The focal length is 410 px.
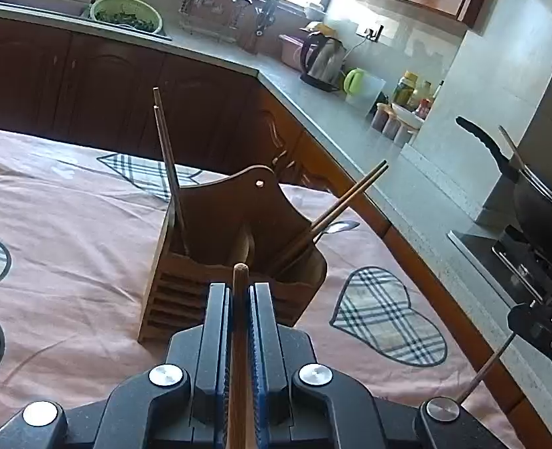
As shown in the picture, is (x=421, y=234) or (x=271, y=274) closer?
(x=271, y=274)

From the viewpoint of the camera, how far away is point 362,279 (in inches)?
27.50

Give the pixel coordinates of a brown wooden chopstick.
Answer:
(237, 402)

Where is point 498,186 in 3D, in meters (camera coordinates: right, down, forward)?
(0.646, -0.095, 1.110)

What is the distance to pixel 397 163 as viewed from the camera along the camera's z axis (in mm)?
1271

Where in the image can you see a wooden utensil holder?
[213,209]

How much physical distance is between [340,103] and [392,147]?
0.418 metres

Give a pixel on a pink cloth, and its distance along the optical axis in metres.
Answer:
(74, 269), 0.465 metres

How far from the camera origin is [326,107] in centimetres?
154.4

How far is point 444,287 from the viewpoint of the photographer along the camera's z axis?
714mm

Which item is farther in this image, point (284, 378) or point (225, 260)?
point (225, 260)

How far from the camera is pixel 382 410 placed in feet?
0.255

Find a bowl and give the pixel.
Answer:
(126, 16)

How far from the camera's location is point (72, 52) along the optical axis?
1356 mm

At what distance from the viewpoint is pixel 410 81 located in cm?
165.7

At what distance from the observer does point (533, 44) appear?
0.984 meters

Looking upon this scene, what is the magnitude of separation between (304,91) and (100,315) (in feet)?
4.662

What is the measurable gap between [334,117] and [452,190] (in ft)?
1.651

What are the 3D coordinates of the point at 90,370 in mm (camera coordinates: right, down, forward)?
(-176, 146, 369)

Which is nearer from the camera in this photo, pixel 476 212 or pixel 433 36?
pixel 476 212

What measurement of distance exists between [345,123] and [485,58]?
53.6 cm
